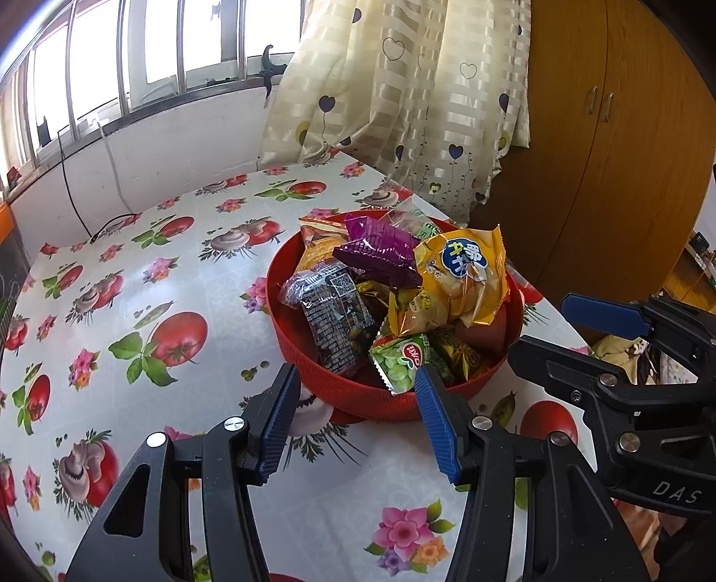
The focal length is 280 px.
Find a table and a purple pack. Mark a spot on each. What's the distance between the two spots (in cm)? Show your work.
Table: at (134, 287), depth: about 27.3 cm
Purple pack: at (376, 253), depth: about 16.9 cm
Gap across the image: about 30.1 cm
Depth gap = 27.3 - 16.9 = 10.4 cm
Straight-line distance = sqrt(gap across the image^2 + depth gap^2) = sqrt(30.1^2 + 10.4^2) = 31.8 cm
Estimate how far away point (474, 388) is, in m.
0.164
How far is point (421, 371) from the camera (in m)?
0.113
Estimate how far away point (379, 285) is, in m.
0.201
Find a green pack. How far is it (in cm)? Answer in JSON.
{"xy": [403, 363], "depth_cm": 15.9}
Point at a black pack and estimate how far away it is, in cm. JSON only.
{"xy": [334, 320], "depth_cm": 17.9}
